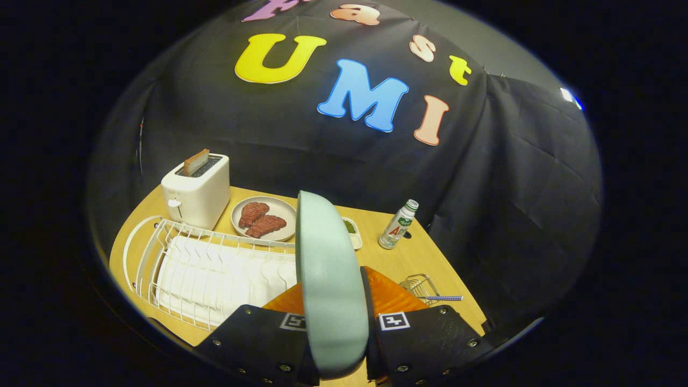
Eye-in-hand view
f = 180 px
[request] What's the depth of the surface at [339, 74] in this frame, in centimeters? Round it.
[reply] About 52 centimeters
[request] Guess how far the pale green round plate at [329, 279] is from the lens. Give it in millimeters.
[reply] About 75 millimeters
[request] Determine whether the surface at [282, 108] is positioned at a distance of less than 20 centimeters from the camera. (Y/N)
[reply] N
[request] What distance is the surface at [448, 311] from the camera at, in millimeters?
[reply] About 60 millimeters
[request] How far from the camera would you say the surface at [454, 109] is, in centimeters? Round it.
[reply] About 74 centimeters
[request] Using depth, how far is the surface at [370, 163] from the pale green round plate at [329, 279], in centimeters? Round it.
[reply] About 77 centimeters
